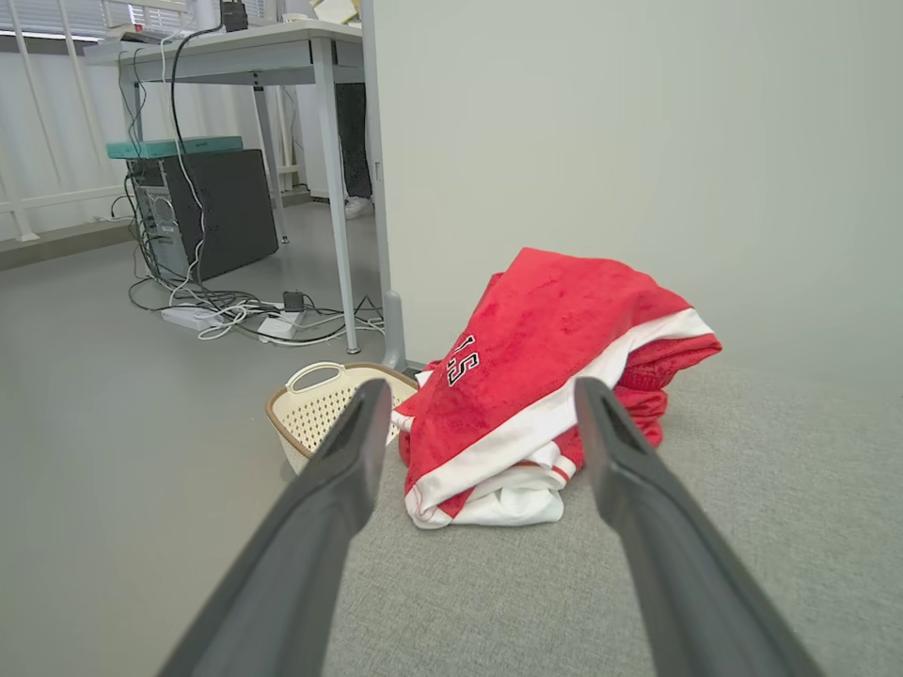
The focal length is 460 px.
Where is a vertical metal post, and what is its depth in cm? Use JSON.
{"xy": [1, 158], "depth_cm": 194.0}
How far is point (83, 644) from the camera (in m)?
0.596
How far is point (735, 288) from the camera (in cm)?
74.6
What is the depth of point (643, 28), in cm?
65.4
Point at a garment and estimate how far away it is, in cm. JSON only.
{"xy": [574, 316], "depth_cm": 30.9}
